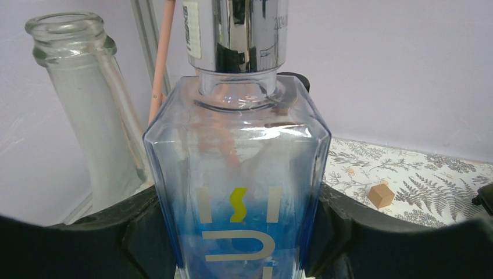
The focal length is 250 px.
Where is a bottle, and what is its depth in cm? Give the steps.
Pixel: (236, 135)
Opposite edges: (143, 139), (329, 139)
Size in the image = 329 − 143 = 186 px
True size ≈ 5.5 cm
Distance = focal length × true size ÷ size in the image = 250 × 5.5 ÷ 186 = 7.4 cm
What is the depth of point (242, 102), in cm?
7.9
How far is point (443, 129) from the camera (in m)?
0.476
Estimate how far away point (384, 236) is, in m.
0.056
